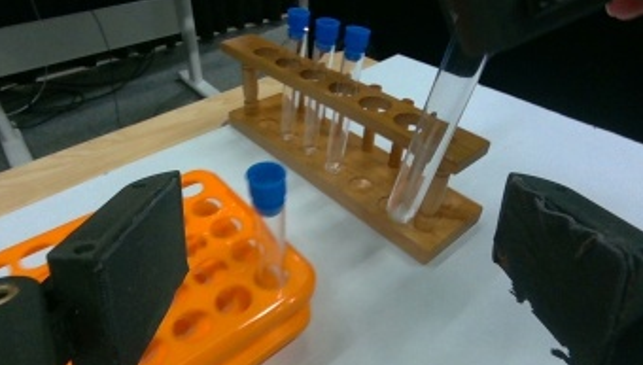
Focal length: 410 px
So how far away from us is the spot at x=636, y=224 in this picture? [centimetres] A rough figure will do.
Depth: 32 centimetres.
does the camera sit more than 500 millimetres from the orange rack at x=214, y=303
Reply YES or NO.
NO
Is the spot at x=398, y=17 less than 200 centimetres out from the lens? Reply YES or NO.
YES
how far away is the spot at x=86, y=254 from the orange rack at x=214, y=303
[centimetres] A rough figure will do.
The distance is about 13 centimetres.
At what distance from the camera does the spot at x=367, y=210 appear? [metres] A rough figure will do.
Roughly 0.30 metres from the viewpoint.
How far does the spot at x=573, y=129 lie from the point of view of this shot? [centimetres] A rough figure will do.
Estimated at 42 centimetres.
